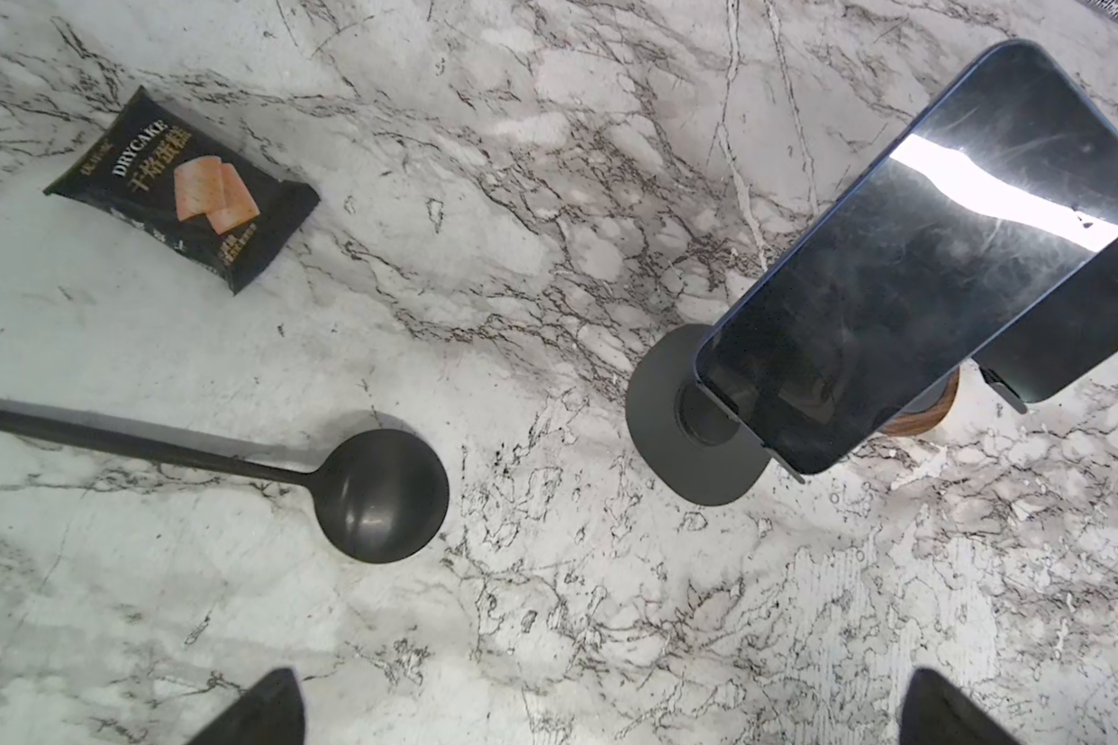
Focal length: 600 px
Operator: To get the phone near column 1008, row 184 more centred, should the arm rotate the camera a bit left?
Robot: no
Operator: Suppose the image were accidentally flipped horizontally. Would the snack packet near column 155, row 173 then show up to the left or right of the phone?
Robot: right
